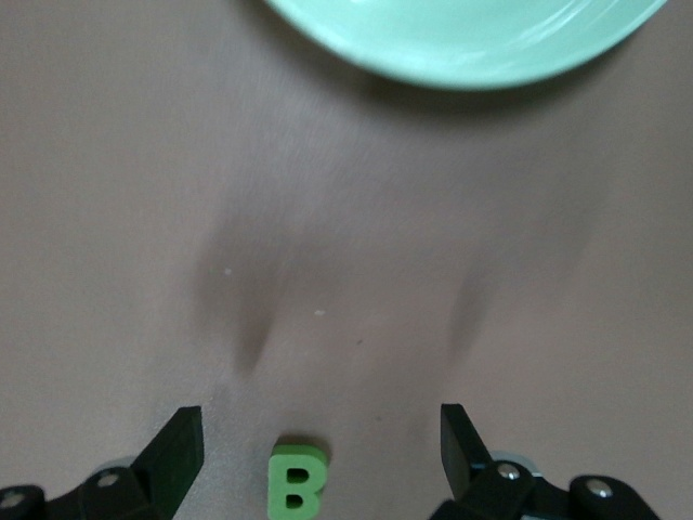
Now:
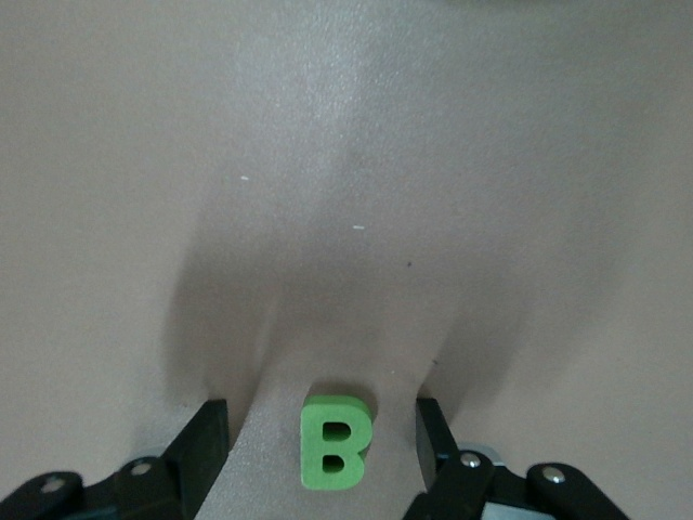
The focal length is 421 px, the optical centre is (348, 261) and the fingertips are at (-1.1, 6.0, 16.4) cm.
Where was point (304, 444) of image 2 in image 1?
[271, 486]
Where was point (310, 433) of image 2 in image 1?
[276, 477]
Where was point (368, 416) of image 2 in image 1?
[323, 463]
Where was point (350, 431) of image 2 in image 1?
[308, 476]
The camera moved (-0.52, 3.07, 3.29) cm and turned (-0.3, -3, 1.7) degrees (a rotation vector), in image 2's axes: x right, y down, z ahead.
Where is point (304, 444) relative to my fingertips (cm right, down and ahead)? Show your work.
In image 1: (271, 486)
Lens distortion: small
Without the rotation = (271, 486) rotated by (0.3, 3, -1.7) degrees = (300, 483)
Disparity in y = 483 - 444 = 39 px
Pixels from centre = 483 - 261 = 222 px
Depth = (focal length * move down - pixels from centre * move ahead) / disparity = (421 * 3.07 - 222 * 3.29) / 39 = (1292.47 - 730.38) / 39 = 562.09 / 39 = 14.4 cm
Right of the camera = (x - centre x) * depth / focal length = (304 - 348) * 14.4 / 421 = -1.5 cm
Down from the camera = (y - centre y) * depth / focal length = (444 - 261) * 14.4 / 421 = 6.3 cm
Offset = (right, down, depth) - fingertips = (-1.5, 6.3, 14.4) - (-1.1, 6.0, 16.4) = (-0.4, 0.3, -2.0) cm
Between the fingers? yes
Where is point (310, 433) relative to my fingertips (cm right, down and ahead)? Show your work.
In image 1: (276, 477)
Lens distortion: small
Without the rotation = (276, 477) rotated by (0.3, 3, -1.7) degrees = (305, 474)
Disparity in y = 474 - 433 = 41 px
Pixels from centre = 474 - 261 = 213 px
Depth = (focal length * move down - pixels from centre * move ahead) / disparity = (421 * 3.07 - 213 * 3.29) / 41 = (1292.47 - 700.77) / 41 = 591.7 / 41 = 14.4 cm
Right of the camera = (x - centre x) * depth / focal length = (310 - 348) * 14.4 / 421 = -1.3 cm
Down from the camera = (y - centre y) * depth / focal length = (433 - 261) * 14.4 / 421 = 5.9 cm
Offset = (right, down, depth) - fingertips = (-1.3, 5.9, 14.4) - (-1.1, 6.0, 16.4) = (-0.2, -0.1, -2.0) cm
Between the fingers? yes
